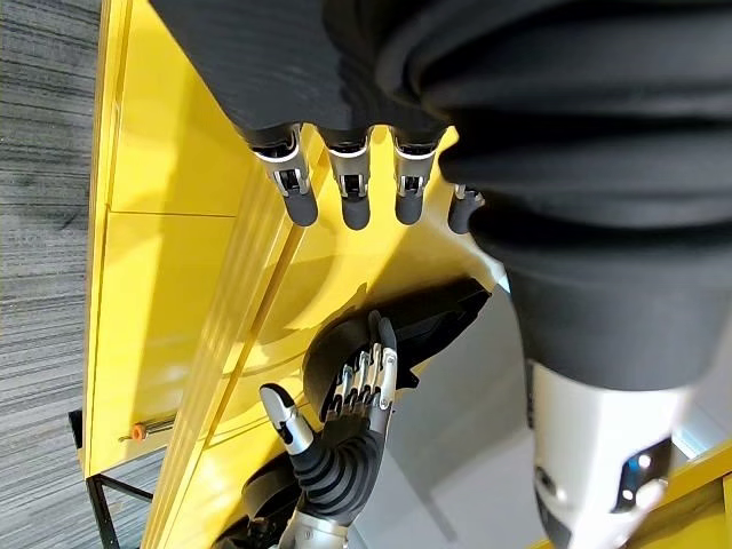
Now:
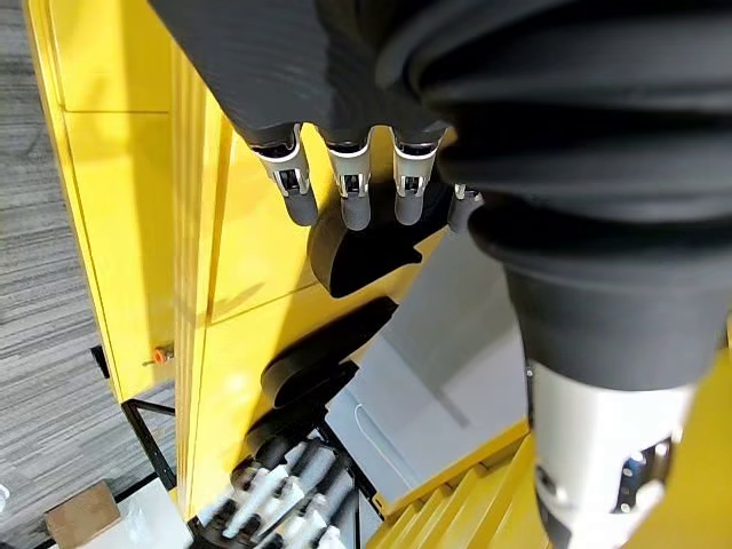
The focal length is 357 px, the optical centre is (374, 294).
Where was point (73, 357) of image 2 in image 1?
[49, 420]
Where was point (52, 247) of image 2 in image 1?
[59, 313]
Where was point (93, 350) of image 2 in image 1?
[71, 414]
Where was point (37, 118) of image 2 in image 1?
[77, 201]
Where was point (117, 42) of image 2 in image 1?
[170, 162]
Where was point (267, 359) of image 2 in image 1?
[255, 468]
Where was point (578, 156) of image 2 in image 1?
on the gripper
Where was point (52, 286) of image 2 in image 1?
[48, 349]
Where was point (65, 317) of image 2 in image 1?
[53, 380]
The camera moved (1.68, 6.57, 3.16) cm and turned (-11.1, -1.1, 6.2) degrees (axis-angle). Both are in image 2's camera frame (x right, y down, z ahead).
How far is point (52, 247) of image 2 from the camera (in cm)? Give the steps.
Match in image 1: (59, 313)
Lens distortion: small
With the camera's turn undone = (59, 313) rotated by (11.1, 1.1, -6.2) degrees = (71, 277)
Shift in y = 277 - 247 = 30 px
Pixels from centre = 277 - 294 = -17 px
Depth = (focal length × move down - pixels from centre × move ahead) / shift = (357 × 6.57 - (-17) × 3.16) / 30 = (2345.49 - (-53.72)) / 30 = 2399.21 / 30 = 80.0 cm
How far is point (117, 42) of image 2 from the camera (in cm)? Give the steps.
Match in image 1: (170, 162)
Lens distortion: small
With the camera's turn undone = (170, 162) rotated by (11.1, 1.1, -6.2) degrees = (143, 104)
Shift in y = 104 - 42 = 62 px
Pixels from centre = 104 - 294 = -190 px
Depth = (focal length × move down - pixels from centre × move ahead) / shift = (357 × 6.57 - (-190) × 3.16) / 62 = (2345.49 - (-600.4)) / 62 = 2945.89 / 62 = 47.5 cm
